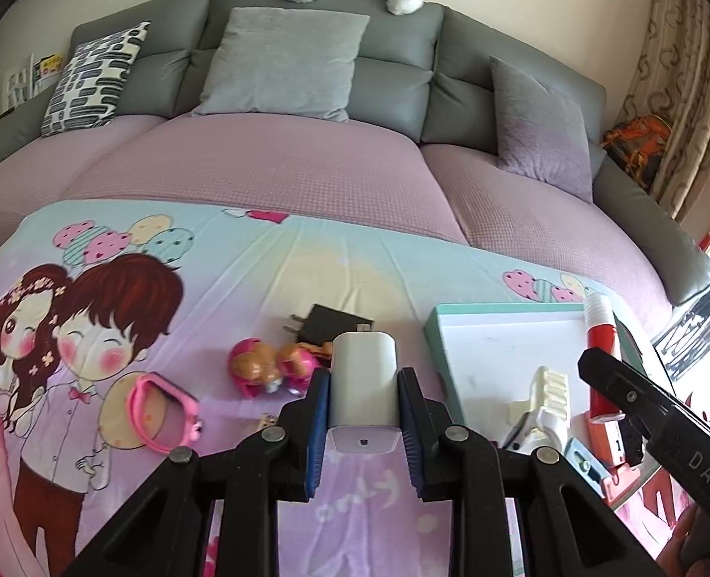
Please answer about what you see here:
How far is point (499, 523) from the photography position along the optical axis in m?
0.043

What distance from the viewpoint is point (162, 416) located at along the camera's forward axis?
175mm

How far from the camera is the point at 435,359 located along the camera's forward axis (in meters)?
0.246

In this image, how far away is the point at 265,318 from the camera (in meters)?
0.249

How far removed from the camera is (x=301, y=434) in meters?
0.081

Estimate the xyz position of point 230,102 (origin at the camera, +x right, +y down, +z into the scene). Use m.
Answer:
(-0.305, -0.459, 0.605)

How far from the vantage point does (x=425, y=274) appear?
328 mm

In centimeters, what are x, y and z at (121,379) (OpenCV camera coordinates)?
(-18.5, 7.0, 18.1)

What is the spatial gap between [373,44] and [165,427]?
1.012 m

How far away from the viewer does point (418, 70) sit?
0.763 m

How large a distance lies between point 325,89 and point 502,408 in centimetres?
75.4

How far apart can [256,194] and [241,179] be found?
0.050 meters

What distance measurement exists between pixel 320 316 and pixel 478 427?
155 mm

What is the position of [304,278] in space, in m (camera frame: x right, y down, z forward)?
(-0.048, -0.009, 0.289)

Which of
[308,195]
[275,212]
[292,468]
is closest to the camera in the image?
[292,468]

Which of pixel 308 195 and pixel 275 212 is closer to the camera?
pixel 275 212

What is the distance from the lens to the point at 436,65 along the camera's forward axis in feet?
2.558

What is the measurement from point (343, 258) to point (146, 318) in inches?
8.03

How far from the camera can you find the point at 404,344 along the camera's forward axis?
0.852 feet

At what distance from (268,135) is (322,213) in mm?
282

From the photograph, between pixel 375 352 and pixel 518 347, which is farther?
pixel 518 347

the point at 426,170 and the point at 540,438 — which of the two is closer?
the point at 540,438

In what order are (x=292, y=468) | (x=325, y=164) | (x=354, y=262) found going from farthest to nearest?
(x=325, y=164) → (x=354, y=262) → (x=292, y=468)
